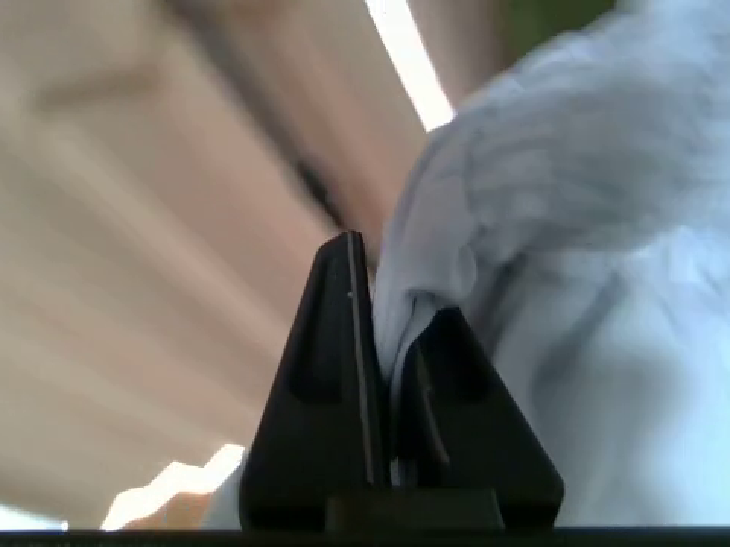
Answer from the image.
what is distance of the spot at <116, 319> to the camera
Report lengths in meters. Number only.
0.831
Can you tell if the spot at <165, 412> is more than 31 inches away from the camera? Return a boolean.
True
